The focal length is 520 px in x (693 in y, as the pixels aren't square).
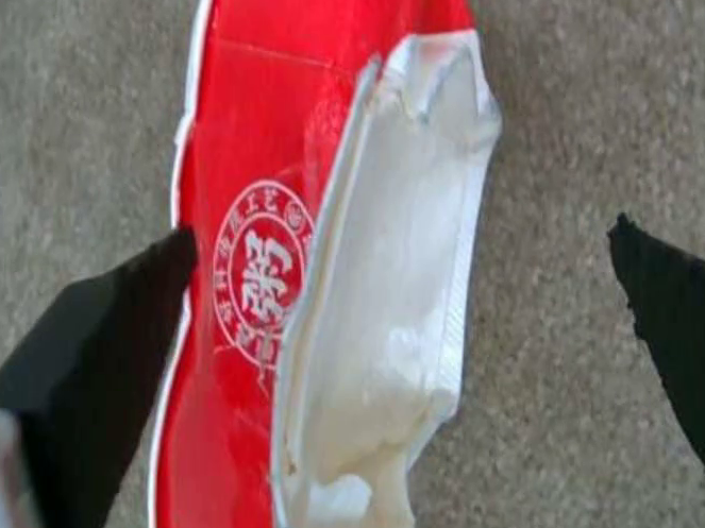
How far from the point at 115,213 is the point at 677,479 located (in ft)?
0.667

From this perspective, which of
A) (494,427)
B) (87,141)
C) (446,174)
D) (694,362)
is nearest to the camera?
(694,362)

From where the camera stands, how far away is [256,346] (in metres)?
0.141

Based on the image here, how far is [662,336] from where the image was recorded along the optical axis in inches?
4.00

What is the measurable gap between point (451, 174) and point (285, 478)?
7.1 cm

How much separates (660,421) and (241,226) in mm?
120

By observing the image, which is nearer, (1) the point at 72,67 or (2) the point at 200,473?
(2) the point at 200,473

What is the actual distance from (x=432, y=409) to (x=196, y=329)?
73mm

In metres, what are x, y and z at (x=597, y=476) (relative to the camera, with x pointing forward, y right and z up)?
(0.145, 0.069, -0.045)

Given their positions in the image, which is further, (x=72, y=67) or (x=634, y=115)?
(x=72, y=67)

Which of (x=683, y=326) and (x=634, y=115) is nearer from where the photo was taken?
(x=683, y=326)

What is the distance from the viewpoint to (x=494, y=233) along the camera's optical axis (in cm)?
15.2

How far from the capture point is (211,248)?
0.150 m

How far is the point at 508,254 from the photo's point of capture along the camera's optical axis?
151mm

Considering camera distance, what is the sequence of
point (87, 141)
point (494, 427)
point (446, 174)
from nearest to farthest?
point (446, 174) → point (494, 427) → point (87, 141)

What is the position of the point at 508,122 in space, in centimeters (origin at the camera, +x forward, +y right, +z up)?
(15.0, 4.6, 3.1)

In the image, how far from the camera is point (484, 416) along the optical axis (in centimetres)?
15.5

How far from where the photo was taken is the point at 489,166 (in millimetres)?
152

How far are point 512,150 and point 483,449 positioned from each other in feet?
0.222

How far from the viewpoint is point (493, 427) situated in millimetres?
154

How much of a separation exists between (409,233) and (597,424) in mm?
70

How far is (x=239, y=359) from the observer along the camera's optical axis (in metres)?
0.144

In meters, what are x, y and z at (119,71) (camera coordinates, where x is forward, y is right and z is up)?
(0.204, -0.092, 0.057)
